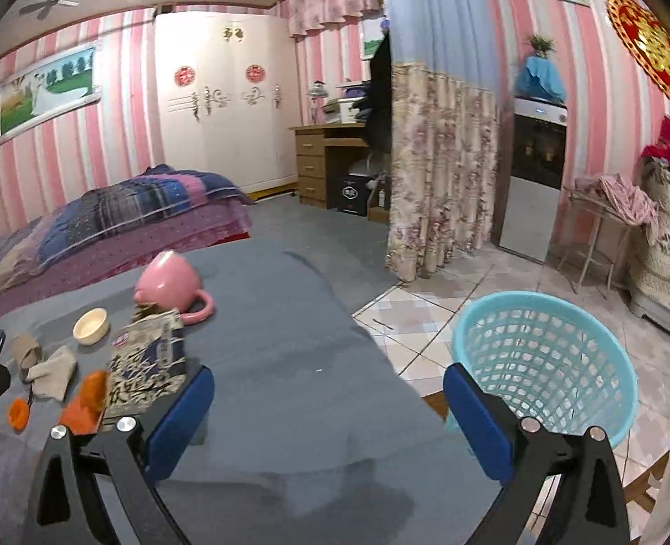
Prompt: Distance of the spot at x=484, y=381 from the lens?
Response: 373 mm

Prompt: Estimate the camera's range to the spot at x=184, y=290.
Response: 299 mm

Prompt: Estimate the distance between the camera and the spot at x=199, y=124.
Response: 2111 mm

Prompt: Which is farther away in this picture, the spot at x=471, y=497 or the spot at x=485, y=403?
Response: the spot at x=471, y=497

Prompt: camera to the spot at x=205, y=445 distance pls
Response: 169 mm

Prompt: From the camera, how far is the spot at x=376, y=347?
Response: 280 mm

